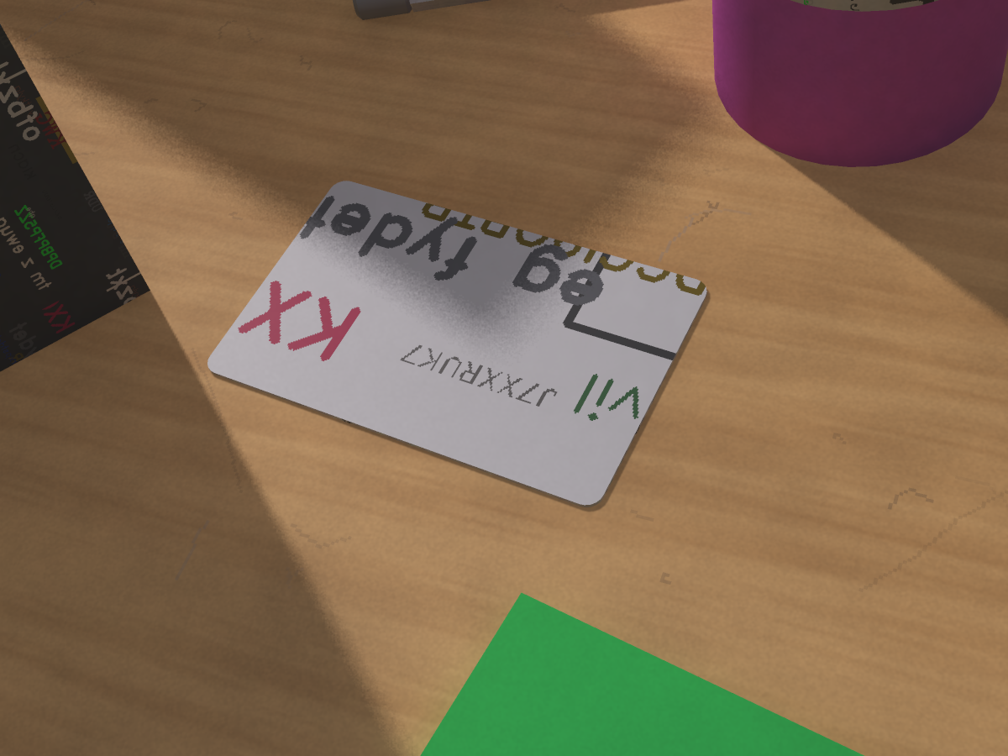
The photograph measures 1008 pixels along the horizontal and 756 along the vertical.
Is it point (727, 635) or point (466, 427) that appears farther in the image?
point (466, 427)

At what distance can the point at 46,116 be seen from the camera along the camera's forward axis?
0.25 meters

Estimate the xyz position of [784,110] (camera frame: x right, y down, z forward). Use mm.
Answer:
(56, -53, 274)

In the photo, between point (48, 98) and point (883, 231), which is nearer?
point (883, 231)

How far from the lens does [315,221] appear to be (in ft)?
0.95

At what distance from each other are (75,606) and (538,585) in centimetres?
8.3

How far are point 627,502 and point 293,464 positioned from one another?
63 millimetres

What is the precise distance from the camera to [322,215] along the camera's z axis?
0.29 meters

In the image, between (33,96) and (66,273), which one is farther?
(66,273)

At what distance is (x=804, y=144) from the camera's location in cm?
27.8

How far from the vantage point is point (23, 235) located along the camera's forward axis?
0.26 meters

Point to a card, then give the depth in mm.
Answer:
[464, 338], 267 mm

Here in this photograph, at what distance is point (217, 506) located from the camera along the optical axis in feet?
0.83

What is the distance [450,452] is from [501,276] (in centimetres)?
4.2

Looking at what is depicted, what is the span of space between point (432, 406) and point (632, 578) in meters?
0.05

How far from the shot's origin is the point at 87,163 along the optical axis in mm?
313

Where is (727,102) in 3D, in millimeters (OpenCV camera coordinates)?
(47, -58, 291)

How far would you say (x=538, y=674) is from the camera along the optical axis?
22.1 cm
